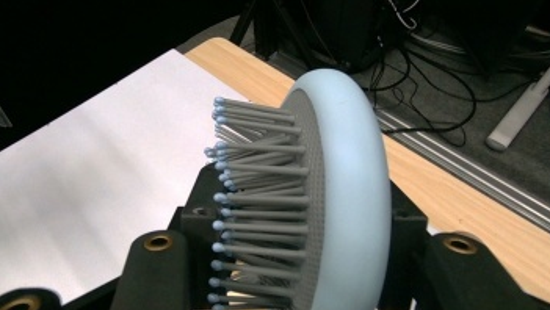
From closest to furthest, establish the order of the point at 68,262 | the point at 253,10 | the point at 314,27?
the point at 68,262 → the point at 253,10 → the point at 314,27

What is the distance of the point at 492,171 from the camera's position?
4.112 ft

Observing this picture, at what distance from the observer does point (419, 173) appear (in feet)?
1.54

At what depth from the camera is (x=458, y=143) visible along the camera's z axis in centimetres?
133.2

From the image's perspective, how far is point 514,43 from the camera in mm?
1207

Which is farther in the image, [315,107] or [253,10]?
[253,10]

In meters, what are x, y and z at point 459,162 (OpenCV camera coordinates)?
(0.666, 0.026, 1.272)

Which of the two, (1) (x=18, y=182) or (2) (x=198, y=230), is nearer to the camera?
(2) (x=198, y=230)

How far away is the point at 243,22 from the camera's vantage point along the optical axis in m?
1.37

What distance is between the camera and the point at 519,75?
1.53 m

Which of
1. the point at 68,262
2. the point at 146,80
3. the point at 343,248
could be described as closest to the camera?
the point at 343,248

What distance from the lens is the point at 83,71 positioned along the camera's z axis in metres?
1.02

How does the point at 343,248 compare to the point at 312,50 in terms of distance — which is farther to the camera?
the point at 312,50

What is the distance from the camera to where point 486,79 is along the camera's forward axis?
1.38m

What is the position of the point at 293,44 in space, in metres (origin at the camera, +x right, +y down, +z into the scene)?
(0.084, -0.506, 1.580)

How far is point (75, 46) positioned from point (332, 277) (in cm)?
113.0

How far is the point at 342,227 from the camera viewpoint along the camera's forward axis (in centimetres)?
6.4

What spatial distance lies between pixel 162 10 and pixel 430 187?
1.05 meters

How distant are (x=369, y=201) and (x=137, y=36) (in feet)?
4.02

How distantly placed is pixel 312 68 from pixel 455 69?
2.078ft

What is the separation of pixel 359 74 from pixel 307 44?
11.07 inches

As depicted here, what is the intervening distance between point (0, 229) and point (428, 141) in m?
1.32

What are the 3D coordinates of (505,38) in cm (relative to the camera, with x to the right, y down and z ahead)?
(79.1, -40.2, 122.7)
